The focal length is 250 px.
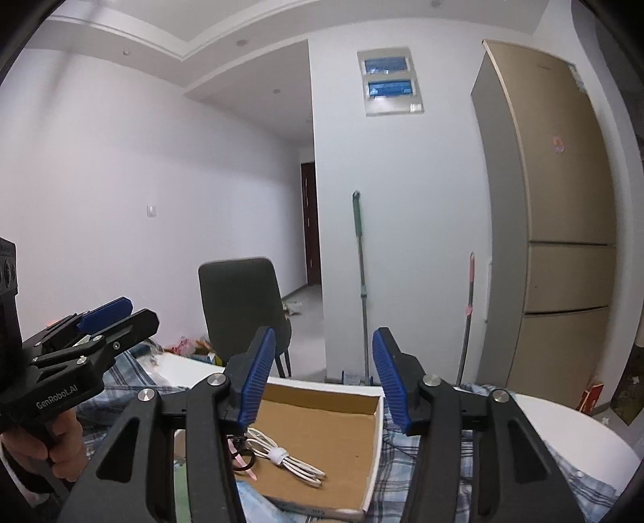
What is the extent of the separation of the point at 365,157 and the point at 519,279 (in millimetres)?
973

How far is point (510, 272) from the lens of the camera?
815 mm

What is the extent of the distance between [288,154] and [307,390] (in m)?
3.983

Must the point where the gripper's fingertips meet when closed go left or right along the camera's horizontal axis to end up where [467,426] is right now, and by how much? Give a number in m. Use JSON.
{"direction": "right", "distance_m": 0.051}

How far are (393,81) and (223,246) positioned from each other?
84.38 inches

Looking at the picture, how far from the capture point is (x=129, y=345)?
11.9cm

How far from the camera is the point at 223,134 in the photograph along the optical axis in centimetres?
226.5

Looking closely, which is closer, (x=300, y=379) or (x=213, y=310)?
(x=213, y=310)

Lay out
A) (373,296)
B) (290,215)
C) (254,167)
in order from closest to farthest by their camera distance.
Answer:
(373,296), (254,167), (290,215)

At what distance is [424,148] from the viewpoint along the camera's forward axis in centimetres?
111.7

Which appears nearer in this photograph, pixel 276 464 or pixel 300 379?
pixel 276 464

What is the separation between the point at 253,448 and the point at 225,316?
2.902ft

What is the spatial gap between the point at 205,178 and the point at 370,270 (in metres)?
1.813

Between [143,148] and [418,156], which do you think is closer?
[418,156]

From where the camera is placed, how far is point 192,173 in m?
1.939

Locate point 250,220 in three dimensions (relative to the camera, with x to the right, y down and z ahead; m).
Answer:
(-0.852, -0.582, 2.870)

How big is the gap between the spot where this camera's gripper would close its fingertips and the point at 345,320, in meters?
1.326

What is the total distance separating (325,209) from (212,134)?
172.0 centimetres

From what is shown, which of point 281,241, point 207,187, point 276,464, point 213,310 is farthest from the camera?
point 281,241

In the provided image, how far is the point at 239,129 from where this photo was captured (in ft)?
8.232

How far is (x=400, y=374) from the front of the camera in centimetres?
8.4

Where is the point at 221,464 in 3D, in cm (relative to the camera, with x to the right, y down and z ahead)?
(-2.5, 5.0, 4.5)

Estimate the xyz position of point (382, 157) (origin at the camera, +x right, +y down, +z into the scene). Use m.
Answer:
(0.332, -0.596, 1.206)

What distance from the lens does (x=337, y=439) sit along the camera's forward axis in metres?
0.276

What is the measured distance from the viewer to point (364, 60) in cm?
109.5

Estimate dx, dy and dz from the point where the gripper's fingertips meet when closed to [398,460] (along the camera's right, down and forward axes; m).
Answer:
(0.094, 0.200, 0.097)

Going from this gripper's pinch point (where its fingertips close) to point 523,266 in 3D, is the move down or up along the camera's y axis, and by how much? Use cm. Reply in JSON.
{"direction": "up", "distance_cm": 4.4}
